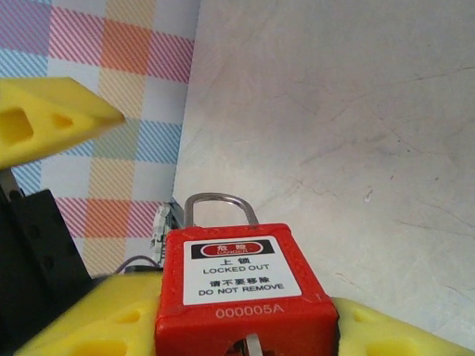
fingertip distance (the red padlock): 14 millimeters.
